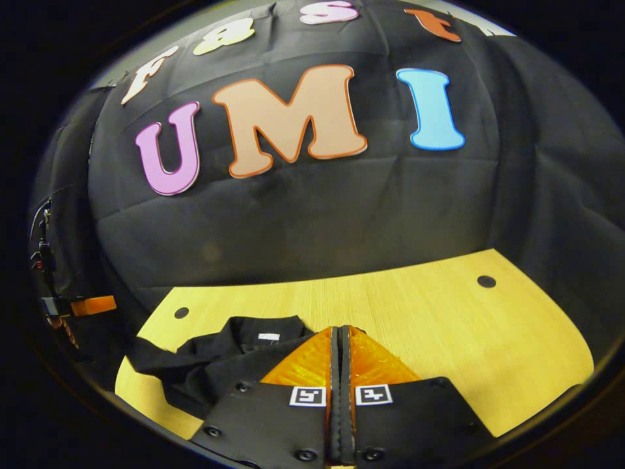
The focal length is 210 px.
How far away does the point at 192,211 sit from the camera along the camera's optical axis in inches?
22.38

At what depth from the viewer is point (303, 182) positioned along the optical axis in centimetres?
53.6

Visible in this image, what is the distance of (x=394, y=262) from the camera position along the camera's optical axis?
60.4cm

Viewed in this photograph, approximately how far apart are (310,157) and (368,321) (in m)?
0.450

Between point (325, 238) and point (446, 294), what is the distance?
357mm

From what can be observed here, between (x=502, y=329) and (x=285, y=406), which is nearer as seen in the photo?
(x=285, y=406)

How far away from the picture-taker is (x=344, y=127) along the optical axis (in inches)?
18.62

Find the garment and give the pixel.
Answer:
[215,361]

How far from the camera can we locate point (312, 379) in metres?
0.074

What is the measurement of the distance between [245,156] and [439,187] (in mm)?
527

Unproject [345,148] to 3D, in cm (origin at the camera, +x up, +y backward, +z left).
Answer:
(24.6, -49.7, -7.7)

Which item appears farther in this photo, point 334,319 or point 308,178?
point 308,178

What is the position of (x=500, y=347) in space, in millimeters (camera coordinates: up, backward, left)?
(-220, -213, -332)

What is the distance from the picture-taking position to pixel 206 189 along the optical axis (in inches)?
21.43

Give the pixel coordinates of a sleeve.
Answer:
(150,357)

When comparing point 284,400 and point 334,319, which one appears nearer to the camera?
point 284,400

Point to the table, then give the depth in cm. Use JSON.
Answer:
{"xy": [443, 326], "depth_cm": 31.8}

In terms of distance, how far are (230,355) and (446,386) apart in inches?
15.91

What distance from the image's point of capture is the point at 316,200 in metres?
0.552

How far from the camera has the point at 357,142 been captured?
1.596 ft
